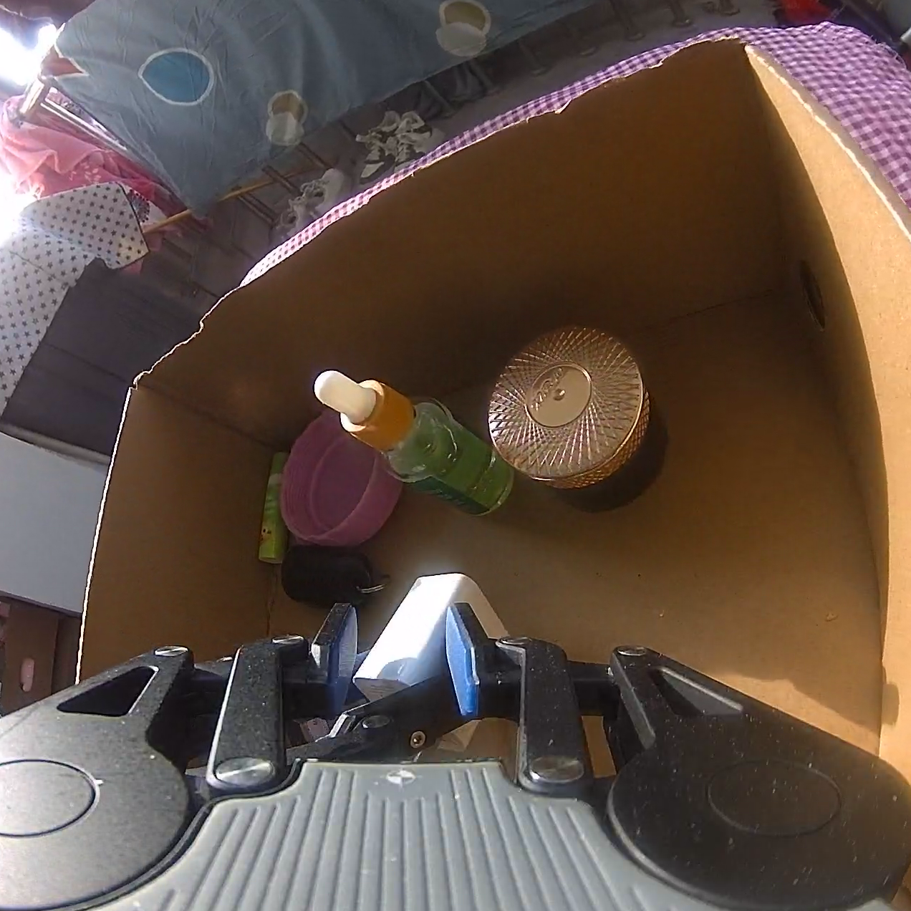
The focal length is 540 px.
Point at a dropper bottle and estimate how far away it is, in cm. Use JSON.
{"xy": [423, 444], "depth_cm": 17.0}
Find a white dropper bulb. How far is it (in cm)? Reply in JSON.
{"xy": [339, 392], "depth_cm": 15.1}
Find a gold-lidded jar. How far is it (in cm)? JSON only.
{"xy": [574, 422], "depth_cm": 15.3}
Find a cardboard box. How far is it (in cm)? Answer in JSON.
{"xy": [801, 548], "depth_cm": 13.2}
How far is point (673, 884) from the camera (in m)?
0.036
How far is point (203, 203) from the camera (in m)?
1.412
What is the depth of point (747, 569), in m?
0.143
